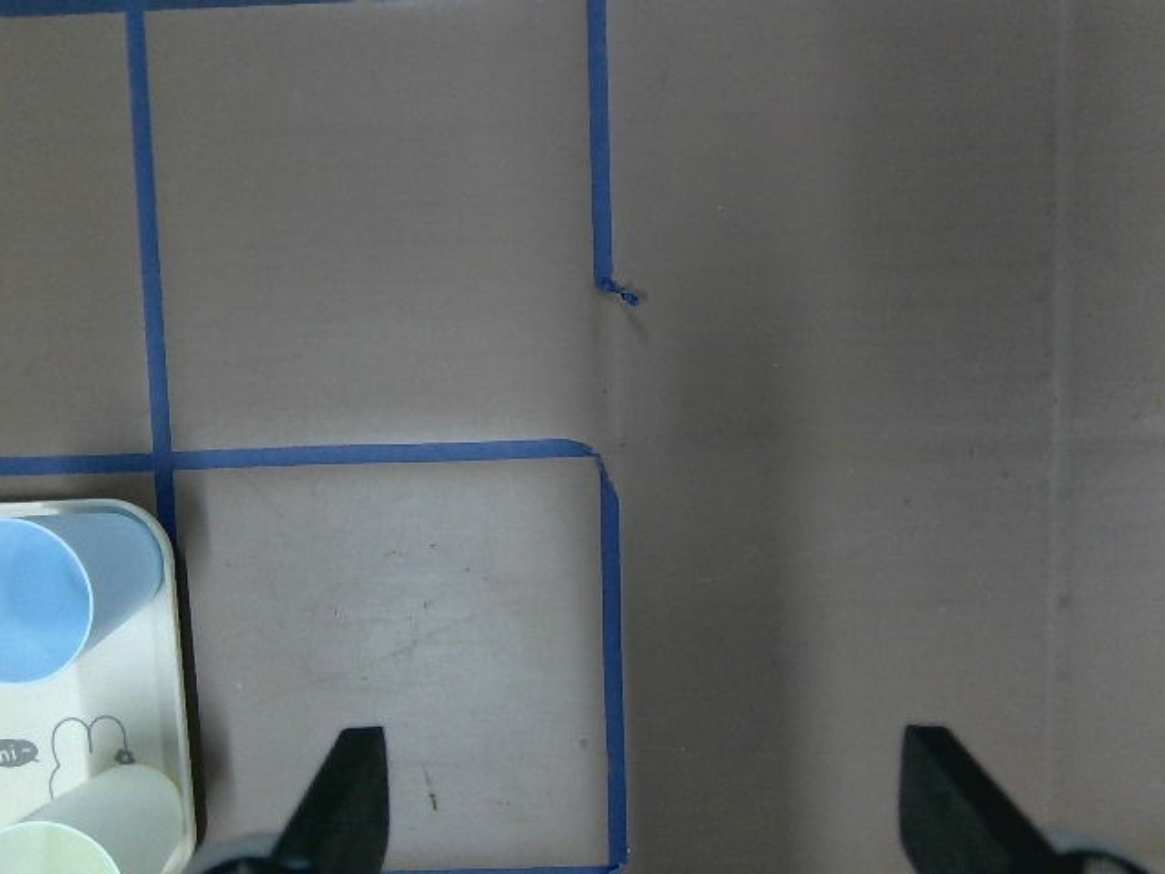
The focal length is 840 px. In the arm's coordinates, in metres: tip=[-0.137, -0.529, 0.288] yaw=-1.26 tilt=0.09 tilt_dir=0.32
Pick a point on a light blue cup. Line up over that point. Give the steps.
Light blue cup: pixel (55, 578)
Going straight down, the gripper lands at: (615, 532)
Offset right in the image ≈ -0.297 m
Offset up in the image ≈ -0.017 m
Image right, in the arm's axes = (cos(yaw), sin(yaw)) = (cos(-1.26), sin(-1.26)) = (0.306, -0.952)
Image up, in the arm's axes = (-sin(yaw), cos(yaw)) = (0.952, 0.306)
Move = offset right * image right + offset up * image up = -0.297 * (0.306, -0.952) + (-0.017) * (0.952, 0.306) = (-0.107, 0.278) m
Goal = tip + move = (-0.137, -0.529) + (-0.107, 0.278) = (-0.244, -0.251) m
Length of the move = sqrt((-0.107)^2 + 0.278^2) = 0.298 m
Lined up to begin with (within 0.02 m)? 0.298 >= 0.02, so no
